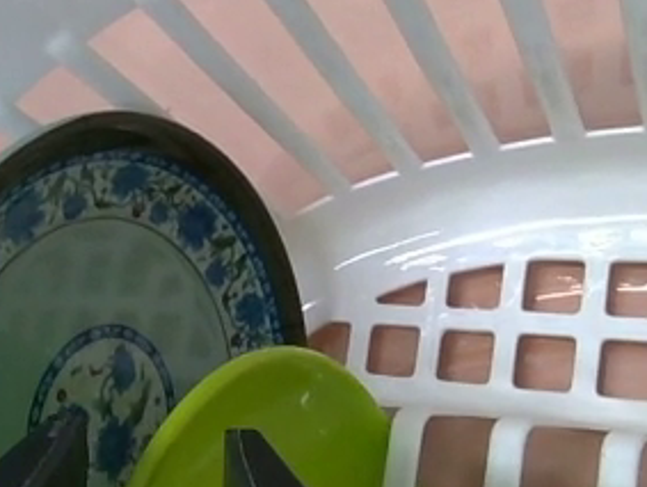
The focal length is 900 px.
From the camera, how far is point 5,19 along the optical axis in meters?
0.180

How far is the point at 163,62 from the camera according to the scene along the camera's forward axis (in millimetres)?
205

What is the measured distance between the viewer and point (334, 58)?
0.701ft

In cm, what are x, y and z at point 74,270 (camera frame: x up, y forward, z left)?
(-0.6, 20.6, 5.9)

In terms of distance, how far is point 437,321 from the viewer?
0.898 ft

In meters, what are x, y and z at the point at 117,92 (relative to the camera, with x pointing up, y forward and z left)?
(0.035, 0.206, 0.047)

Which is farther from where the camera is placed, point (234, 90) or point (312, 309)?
point (312, 309)

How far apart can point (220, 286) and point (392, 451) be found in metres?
0.068

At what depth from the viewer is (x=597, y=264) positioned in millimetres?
261

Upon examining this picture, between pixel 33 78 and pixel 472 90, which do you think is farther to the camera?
pixel 472 90

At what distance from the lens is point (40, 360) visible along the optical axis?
7.76 inches

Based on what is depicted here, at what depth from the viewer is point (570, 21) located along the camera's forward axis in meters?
0.203

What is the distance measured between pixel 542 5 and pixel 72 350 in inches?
4.99

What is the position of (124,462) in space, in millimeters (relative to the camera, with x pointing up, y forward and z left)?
(-56, 222, 51)

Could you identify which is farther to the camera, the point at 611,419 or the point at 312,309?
the point at 312,309

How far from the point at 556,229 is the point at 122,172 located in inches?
4.92

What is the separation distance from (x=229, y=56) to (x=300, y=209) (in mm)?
71

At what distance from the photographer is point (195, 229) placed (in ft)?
0.789

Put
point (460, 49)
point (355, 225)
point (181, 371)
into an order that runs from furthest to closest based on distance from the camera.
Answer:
1. point (355, 225)
2. point (181, 371)
3. point (460, 49)

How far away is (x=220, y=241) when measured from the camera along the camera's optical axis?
248 millimetres

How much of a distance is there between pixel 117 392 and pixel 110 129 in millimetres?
66

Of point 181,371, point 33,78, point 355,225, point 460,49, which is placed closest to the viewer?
point 33,78
